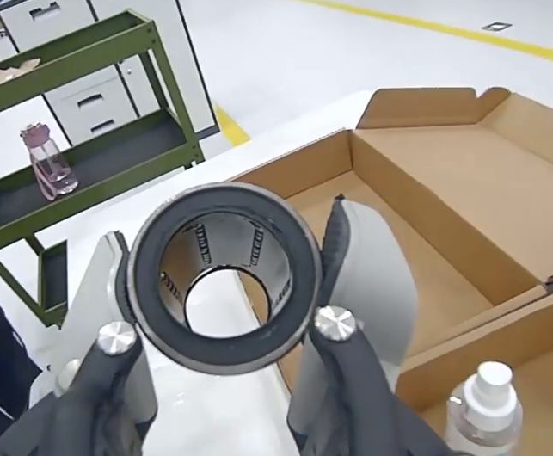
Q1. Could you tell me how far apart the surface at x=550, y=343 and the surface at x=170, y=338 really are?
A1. roughly 354 mm

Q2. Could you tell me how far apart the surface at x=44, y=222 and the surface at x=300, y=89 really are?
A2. roughly 1777 mm

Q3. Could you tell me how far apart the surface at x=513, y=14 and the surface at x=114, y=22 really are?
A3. roughly 2501 mm

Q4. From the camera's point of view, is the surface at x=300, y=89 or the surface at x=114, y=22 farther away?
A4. the surface at x=300, y=89

